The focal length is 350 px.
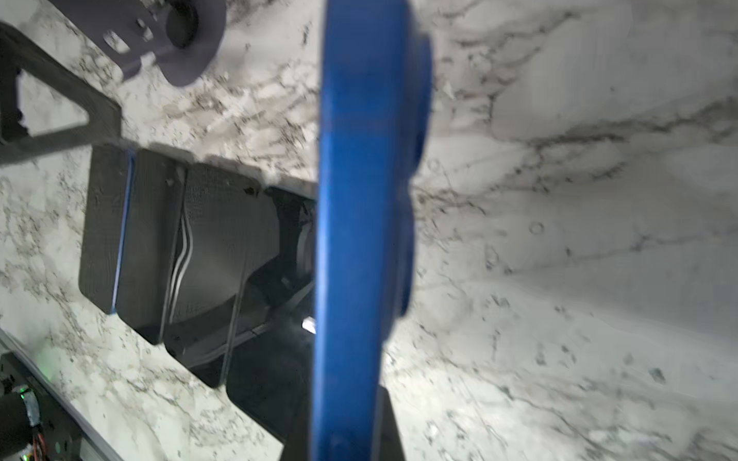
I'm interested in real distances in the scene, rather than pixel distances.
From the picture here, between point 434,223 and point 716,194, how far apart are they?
0.10 meters

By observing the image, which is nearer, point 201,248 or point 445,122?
point 445,122

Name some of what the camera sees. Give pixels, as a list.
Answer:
- phone (366, 178)

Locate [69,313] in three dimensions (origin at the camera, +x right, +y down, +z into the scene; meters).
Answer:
(-0.325, 0.086, 0.337)

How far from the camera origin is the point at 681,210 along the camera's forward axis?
148mm

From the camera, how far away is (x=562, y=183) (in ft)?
0.53

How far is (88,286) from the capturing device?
30.5 cm

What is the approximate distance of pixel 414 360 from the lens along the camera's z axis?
0.19 metres

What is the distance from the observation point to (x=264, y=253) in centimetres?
21.7

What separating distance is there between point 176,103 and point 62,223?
8.67 inches

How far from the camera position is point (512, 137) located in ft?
0.55

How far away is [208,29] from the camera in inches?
9.55

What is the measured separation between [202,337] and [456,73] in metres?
0.23

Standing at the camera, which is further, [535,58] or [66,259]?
[66,259]

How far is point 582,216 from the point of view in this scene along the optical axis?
15.9cm

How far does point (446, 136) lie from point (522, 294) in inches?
3.08

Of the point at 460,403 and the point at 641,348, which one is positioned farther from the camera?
the point at 460,403

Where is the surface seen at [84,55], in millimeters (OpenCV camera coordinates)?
(-296, -170, 316)
